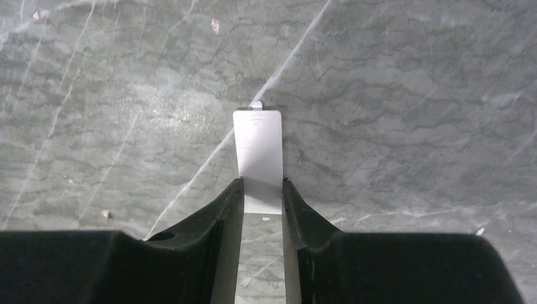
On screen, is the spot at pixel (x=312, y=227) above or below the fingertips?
Below.
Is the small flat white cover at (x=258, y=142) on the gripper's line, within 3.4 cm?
Yes.
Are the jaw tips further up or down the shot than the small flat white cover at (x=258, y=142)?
Down.
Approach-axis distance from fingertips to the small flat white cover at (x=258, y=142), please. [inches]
0.5 in.
